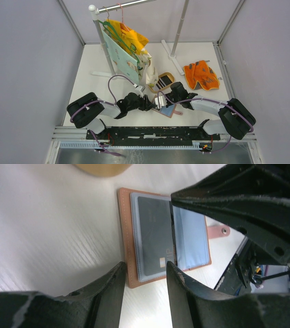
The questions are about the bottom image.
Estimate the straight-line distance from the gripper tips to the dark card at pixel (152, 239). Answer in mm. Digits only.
33
